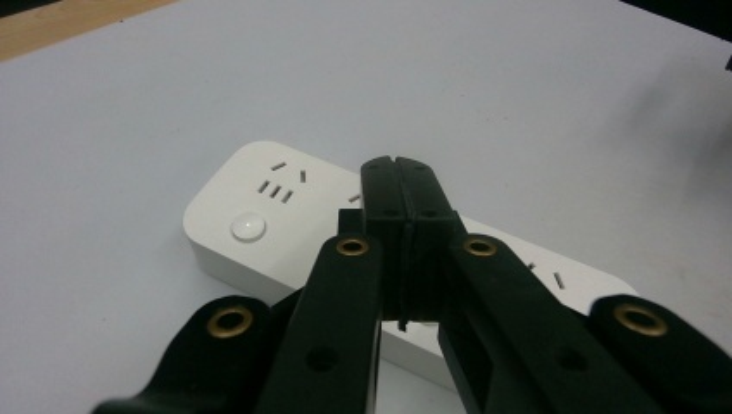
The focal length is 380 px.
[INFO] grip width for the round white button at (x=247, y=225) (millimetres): 15
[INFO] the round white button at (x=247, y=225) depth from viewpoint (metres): 0.166
